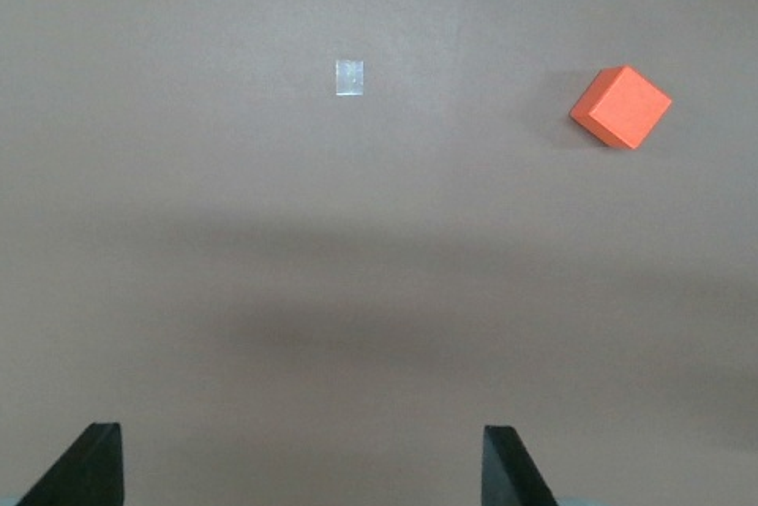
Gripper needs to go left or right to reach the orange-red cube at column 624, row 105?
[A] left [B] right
[B]
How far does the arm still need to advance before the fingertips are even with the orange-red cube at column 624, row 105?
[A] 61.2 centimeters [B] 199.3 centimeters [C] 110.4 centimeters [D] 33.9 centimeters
[D]
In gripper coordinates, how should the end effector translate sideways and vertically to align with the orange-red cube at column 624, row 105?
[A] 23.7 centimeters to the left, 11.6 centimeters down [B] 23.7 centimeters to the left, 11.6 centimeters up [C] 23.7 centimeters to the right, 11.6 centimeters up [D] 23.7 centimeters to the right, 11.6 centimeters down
[C]
